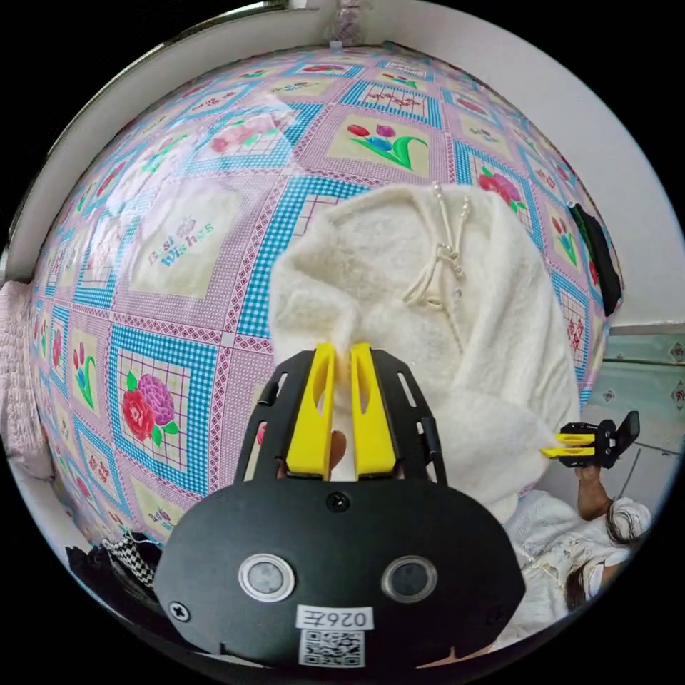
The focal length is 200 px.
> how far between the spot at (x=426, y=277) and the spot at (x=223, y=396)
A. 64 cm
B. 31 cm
B
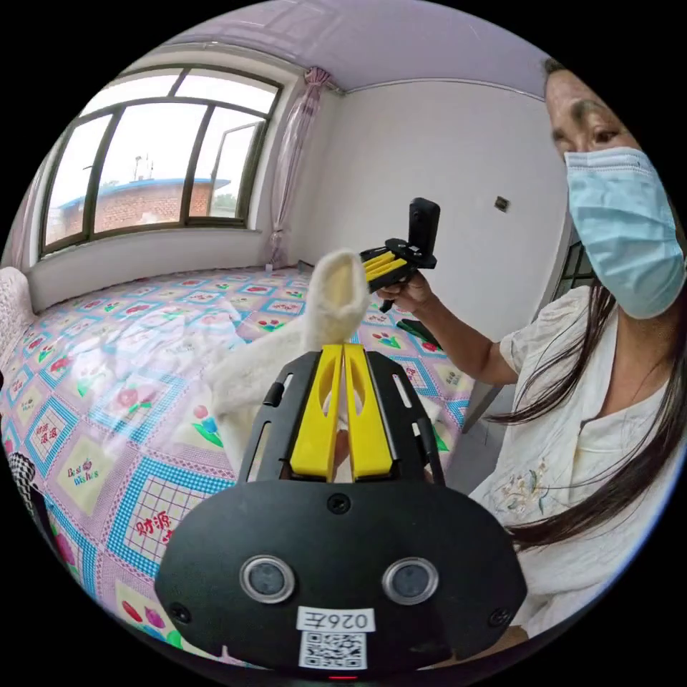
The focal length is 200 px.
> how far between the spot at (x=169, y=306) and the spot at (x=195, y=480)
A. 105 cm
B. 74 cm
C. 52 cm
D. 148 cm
A
